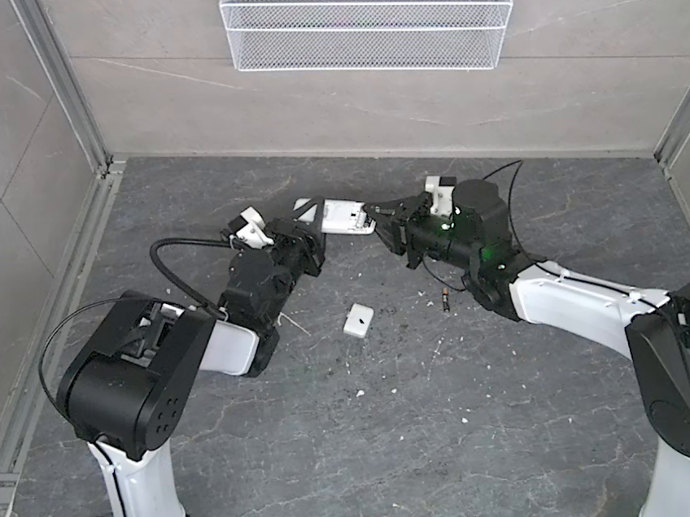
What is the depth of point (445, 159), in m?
1.230
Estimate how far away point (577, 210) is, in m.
1.147
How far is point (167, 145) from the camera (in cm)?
124.8
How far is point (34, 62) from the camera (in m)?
1.039
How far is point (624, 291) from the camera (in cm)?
58.2
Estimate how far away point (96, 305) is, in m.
0.521
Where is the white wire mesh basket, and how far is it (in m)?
(279, 28), 1.014 m
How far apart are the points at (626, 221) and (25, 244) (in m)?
1.088
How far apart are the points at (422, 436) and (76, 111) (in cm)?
86.2
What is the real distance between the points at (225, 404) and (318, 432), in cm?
14.9
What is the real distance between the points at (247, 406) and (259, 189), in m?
0.439
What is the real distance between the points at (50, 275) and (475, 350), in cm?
77.3
